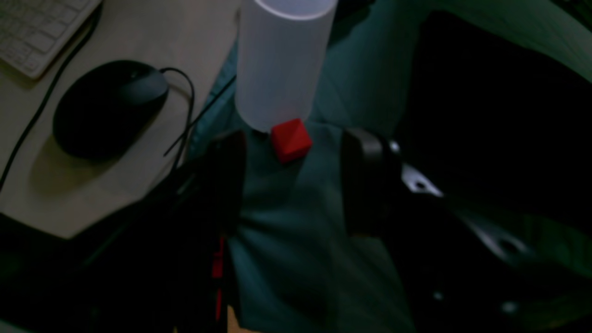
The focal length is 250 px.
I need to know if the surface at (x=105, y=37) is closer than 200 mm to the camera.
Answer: no
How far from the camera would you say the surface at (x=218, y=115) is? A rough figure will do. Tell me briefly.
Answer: 254 mm from the camera.
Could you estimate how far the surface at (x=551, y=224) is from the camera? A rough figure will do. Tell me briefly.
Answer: Roughly 272 mm.
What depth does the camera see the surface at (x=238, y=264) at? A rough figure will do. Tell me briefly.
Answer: It's about 222 mm away.
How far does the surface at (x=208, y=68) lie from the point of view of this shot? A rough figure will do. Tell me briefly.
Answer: About 266 mm from the camera.
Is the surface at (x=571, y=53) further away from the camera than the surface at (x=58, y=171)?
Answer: yes
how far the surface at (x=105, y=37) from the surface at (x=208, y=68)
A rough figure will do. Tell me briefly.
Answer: Roughly 112 mm in a straight line.
